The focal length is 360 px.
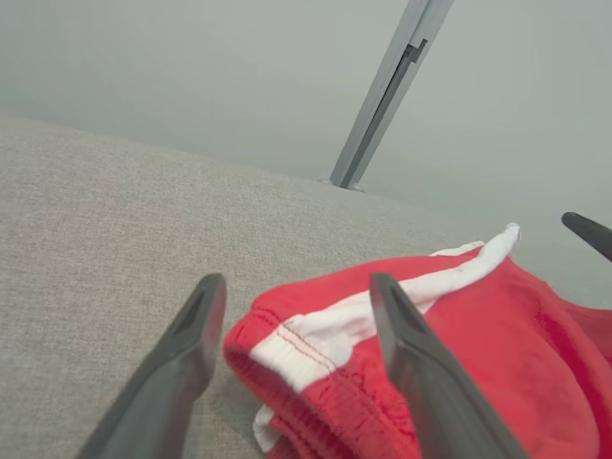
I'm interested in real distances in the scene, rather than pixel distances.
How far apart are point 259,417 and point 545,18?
0.74 m

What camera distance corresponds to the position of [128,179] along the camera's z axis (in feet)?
0.83

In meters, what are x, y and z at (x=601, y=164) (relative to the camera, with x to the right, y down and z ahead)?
(0.653, -0.144, 0.801)

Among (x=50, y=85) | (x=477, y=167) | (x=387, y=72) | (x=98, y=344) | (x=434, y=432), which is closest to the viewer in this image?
(x=434, y=432)

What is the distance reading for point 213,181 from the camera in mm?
294

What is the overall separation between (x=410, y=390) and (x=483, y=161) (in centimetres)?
77.3

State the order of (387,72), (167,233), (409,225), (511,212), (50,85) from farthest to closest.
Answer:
(511,212)
(387,72)
(50,85)
(409,225)
(167,233)

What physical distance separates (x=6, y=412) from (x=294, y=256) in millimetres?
161

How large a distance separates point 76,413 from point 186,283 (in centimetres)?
7.7

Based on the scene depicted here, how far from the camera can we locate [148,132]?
1.908 ft

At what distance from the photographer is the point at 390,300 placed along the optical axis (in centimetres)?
9.3

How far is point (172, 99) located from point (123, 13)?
0.12m

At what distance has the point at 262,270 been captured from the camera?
0.707 ft

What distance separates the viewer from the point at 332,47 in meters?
0.56

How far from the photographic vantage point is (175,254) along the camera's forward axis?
0.665ft

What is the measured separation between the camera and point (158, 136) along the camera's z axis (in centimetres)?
58.7

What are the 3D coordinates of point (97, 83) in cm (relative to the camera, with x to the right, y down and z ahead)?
(-29.5, -20.6, 52.7)

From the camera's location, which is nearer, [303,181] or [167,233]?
[167,233]

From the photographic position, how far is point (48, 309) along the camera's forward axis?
0.490ft

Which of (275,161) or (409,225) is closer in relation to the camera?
(409,225)

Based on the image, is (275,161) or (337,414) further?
(275,161)

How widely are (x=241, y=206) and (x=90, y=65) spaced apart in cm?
40.3

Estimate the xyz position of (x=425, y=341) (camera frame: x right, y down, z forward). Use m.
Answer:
(0.026, 0.025, 0.078)
